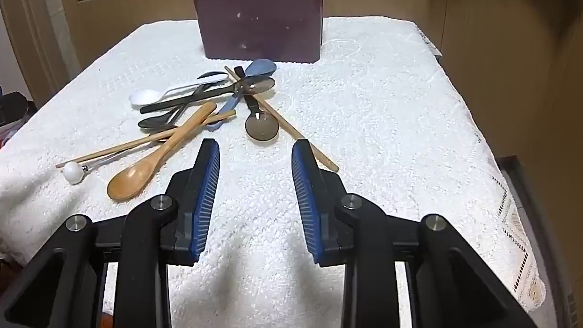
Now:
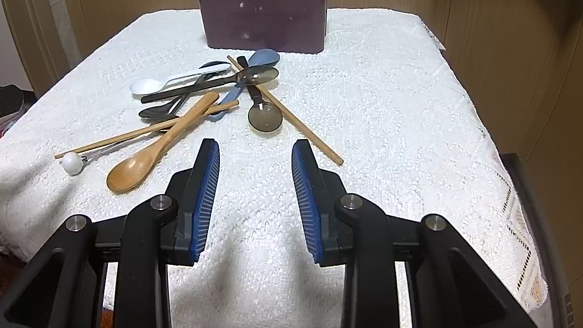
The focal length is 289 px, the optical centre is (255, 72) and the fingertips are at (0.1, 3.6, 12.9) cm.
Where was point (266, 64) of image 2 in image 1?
[263, 74]
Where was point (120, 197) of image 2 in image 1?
[121, 205]
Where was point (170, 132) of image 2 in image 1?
[168, 142]
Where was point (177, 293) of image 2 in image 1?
[177, 297]
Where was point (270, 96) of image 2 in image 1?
[267, 106]
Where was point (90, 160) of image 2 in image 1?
[91, 169]
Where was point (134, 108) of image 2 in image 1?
[133, 118]
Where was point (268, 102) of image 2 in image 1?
[265, 112]
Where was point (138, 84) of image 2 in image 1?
[137, 94]
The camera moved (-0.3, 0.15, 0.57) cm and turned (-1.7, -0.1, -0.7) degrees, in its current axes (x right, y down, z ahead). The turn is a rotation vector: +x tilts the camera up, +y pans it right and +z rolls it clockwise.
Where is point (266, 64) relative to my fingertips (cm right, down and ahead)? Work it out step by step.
Match in image 1: (263, 74)
Lens distortion: small
Corrected for the turn = (263, 74) rotated by (1.7, 0.1, 0.7) degrees = (264, 66)
Shift in x = 264 - 266 = -2 px, too small to triangulate
Depth ~ 36.1 cm
Right of the camera = (x - centre x) * depth / focal length = (266 - 255) * 36.1 / 289 = 1.4 cm
Down from the camera = (y - centre y) * depth / focal length = (64 - 72) * 36.1 / 289 = -1.0 cm
From the fingertips = (right, down, depth) - fingertips = (1.4, -1.0, 36.1) - (0.1, 3.6, 12.9) = (1.3, -4.6, 23.2) cm
Between the fingers? no
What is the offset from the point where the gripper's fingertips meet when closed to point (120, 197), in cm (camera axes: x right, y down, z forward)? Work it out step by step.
Match in image 1: (121, 205)
Lens distortion: too large to triangulate
Depth ~ 20.7 cm
Right of the camera ~ -11.3 cm
Down from the camera ~ 10.5 cm
From the fingertips = (right, down, depth) - fingertips = (-11.3, 10.5, 20.7) - (0.1, 3.6, 12.9) = (-11.4, 6.9, 7.8) cm
Between the fingers? no
